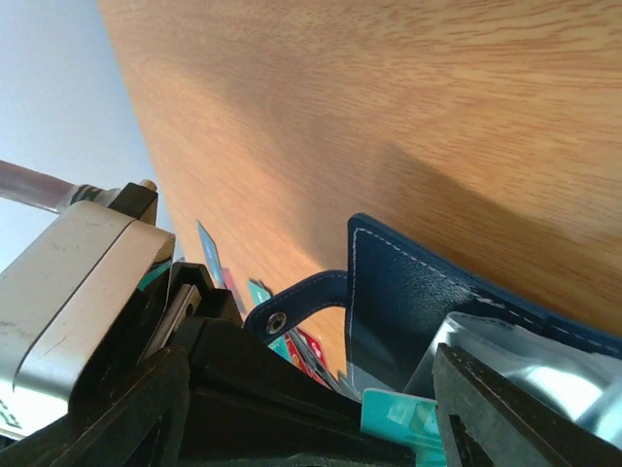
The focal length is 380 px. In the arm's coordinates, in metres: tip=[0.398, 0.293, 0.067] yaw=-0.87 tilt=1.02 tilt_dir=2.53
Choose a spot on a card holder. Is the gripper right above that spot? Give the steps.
Card holder: pixel (398, 289)
Going straight down, the gripper lands at: (418, 305)
Error right in the picture: about -0.007 m
Error up in the picture: about 0.001 m
Picture right, in the arm's axes = (cos(yaw), sin(yaw)) = (cos(-0.87), sin(-0.87)) = (0.645, -0.764)
Picture up, in the arm's axes = (-sin(yaw), cos(yaw)) = (0.764, 0.645)
Move = error right * picture right + error up * picture up = -0.007 * (0.645, -0.764) + 0.001 * (0.764, 0.645) = (-0.004, 0.006) m
New position = tip + move = (0.398, 0.293) + (-0.004, 0.006) = (0.394, 0.299) m
Length of the move = sqrt((-0.004)^2 + 0.006^2) = 0.007 m
Lined up (within 0.02 m)? 0.007 < 0.02, so yes
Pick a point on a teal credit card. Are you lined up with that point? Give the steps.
Teal credit card: pixel (402, 418)
Going straight down, the gripper lands at: (418, 305)
Error right in the picture: about 0.015 m (measured parallel to the ground, though from here the point appears left of the landing spot)
Error up in the picture: about -0.024 m
Picture right, in the arm's axes = (cos(yaw), sin(yaw)) = (cos(-0.87), sin(-0.87)) = (0.645, -0.764)
Picture up, in the arm's axes = (-sin(yaw), cos(yaw)) = (0.764, 0.645)
Move = error right * picture right + error up * picture up = 0.015 * (0.645, -0.764) + (-0.024) * (0.764, 0.645) = (-0.009, -0.027) m
New position = tip + move = (0.398, 0.293) + (-0.009, -0.027) = (0.389, 0.266) m
Length of the move = sqrt((-0.009)^2 + (-0.027)^2) = 0.028 m
Lined up (within 0.02 m)? 0.028 >= 0.02, so no
